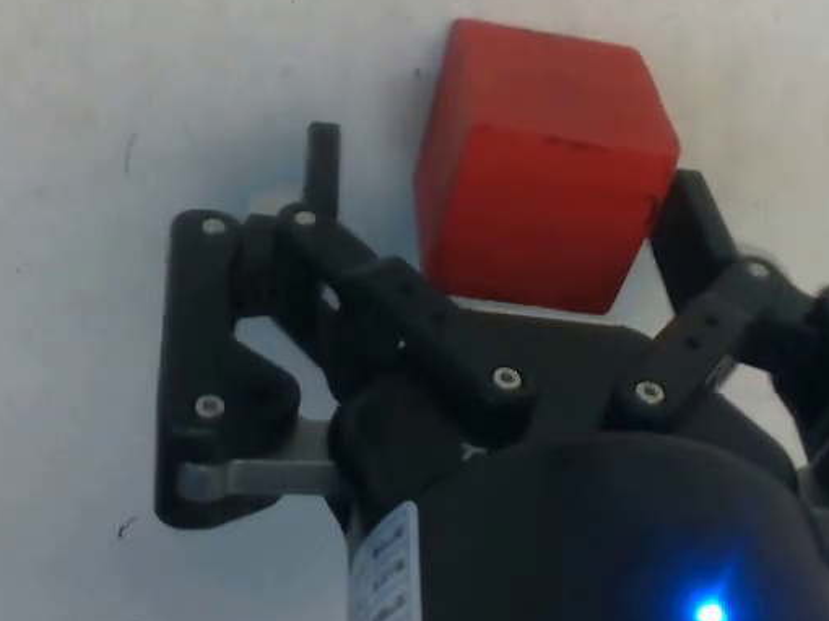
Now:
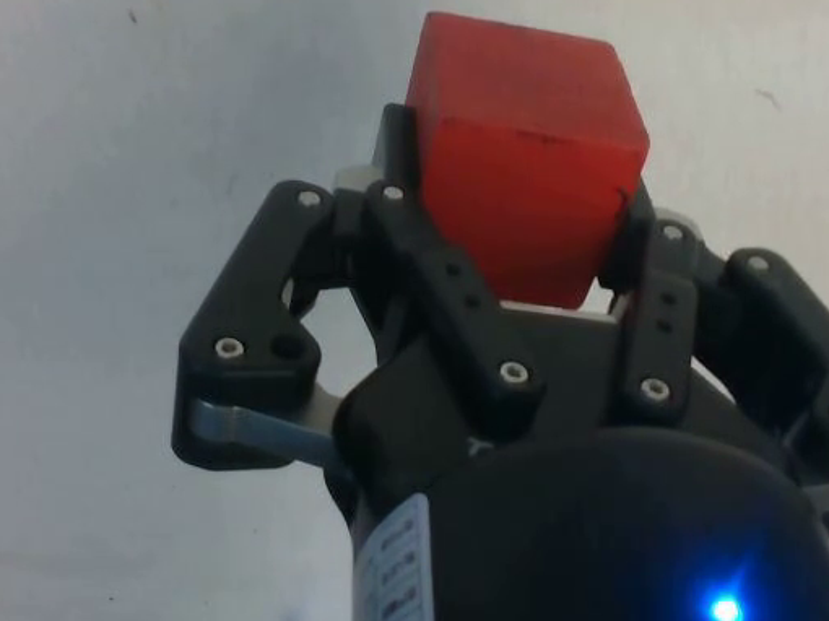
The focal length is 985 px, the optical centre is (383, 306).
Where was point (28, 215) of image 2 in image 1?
out of view
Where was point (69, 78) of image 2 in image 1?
out of view
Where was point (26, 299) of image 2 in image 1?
out of view
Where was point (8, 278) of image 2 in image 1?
out of view
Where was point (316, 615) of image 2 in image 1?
out of view
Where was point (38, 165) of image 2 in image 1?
out of view
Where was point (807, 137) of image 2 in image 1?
out of view
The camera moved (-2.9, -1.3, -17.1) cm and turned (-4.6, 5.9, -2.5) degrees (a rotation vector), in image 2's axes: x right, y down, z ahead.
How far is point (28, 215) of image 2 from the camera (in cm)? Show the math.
Match in image 1: out of view, so can't triangulate
Depth ≈ 43.6 cm
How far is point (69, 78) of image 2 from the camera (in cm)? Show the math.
Match in image 1: out of view, so can't triangulate
Depth ≈ 38.8 cm
